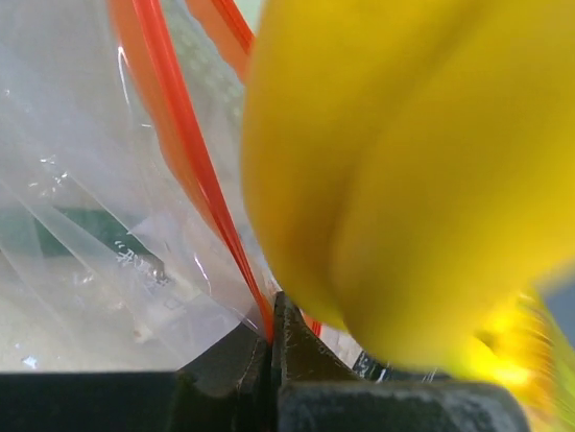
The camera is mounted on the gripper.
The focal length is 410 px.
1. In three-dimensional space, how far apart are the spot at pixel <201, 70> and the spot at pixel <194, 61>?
0.9 centimeters
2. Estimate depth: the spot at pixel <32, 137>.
25.2 centimeters
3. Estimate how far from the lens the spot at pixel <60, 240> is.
25.6 centimeters
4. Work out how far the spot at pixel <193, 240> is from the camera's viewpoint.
29.8 centimeters
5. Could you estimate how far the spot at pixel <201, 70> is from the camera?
32.5 centimeters
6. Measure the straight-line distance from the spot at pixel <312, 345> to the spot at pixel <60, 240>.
22.2 centimeters
